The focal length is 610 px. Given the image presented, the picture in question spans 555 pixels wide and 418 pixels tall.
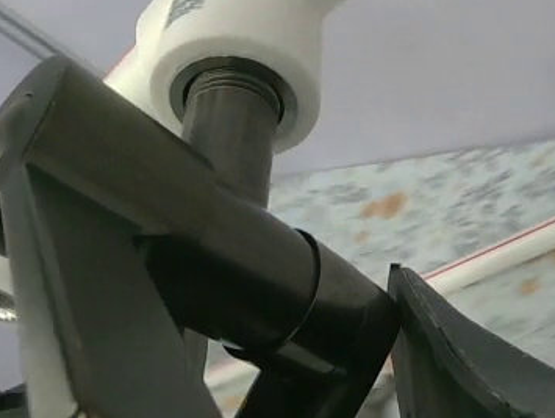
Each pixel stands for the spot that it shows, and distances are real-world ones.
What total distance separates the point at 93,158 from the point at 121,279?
0.020m

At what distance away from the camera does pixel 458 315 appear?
110 millimetres

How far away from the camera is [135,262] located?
0.082 meters

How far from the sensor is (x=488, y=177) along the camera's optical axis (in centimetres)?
62.1

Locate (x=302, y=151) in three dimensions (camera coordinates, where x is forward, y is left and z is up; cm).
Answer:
(89.0, -3.7, 8.4)

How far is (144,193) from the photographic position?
0.090m

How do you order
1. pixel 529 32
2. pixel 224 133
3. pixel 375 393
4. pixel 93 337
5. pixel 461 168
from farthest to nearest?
pixel 461 168
pixel 375 393
pixel 529 32
pixel 224 133
pixel 93 337

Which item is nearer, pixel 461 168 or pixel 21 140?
pixel 21 140

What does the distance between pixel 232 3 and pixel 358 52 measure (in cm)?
51.7

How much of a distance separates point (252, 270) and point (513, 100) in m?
0.531

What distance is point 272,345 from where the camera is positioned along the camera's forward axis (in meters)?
0.102

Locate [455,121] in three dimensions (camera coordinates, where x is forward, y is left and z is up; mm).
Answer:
(639, -189, 93)

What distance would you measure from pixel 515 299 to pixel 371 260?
0.214 m

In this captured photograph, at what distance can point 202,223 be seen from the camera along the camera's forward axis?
0.311ft

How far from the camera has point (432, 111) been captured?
25.41 inches

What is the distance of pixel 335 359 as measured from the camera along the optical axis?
107mm

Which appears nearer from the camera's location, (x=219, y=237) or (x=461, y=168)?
(x=219, y=237)

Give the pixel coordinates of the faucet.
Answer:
(177, 257)
